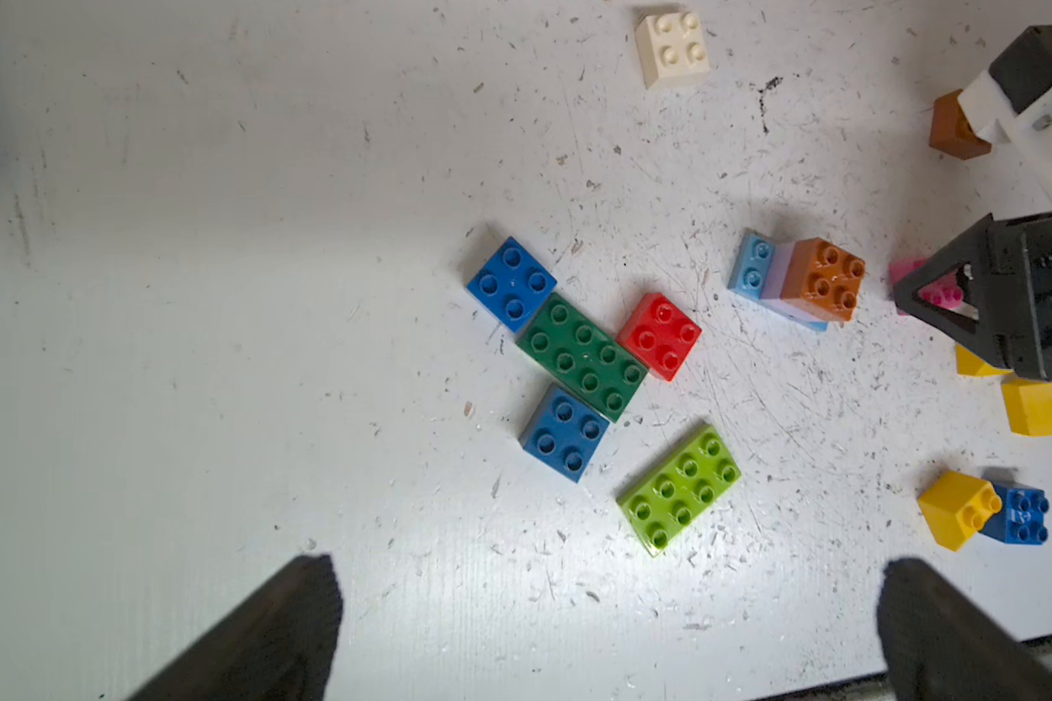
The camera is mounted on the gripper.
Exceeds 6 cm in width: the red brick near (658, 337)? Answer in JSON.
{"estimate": false}
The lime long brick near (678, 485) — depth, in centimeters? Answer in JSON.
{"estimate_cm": 29}
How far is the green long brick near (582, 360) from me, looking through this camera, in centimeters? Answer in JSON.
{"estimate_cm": 28}
